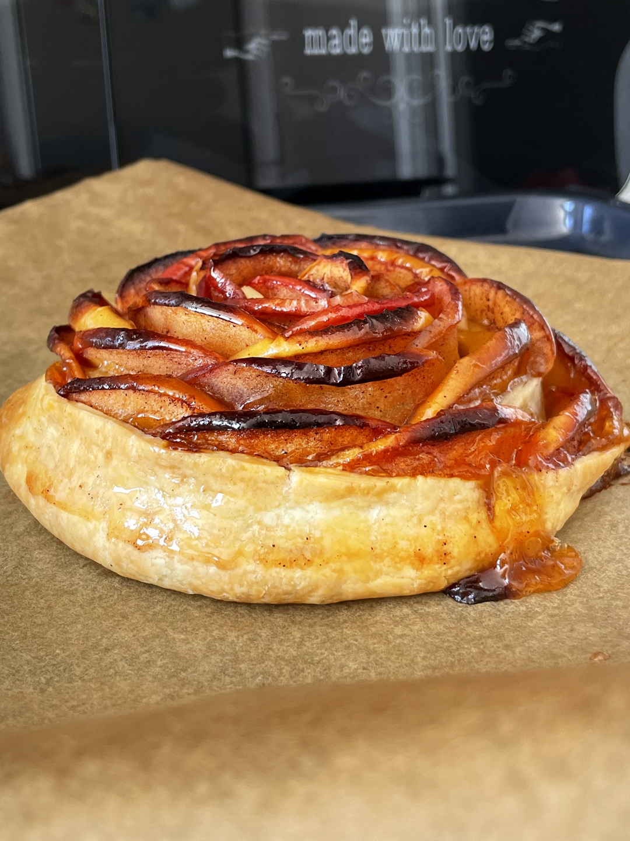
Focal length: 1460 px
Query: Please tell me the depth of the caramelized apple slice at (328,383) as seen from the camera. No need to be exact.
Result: about 24 centimeters
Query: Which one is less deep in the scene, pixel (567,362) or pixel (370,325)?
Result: pixel (370,325)
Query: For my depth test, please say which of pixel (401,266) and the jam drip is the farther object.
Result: pixel (401,266)
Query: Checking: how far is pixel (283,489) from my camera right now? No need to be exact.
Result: about 24 centimeters
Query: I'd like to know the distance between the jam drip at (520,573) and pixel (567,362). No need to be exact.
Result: about 6 centimeters
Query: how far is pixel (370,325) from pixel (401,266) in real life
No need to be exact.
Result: about 4 centimeters
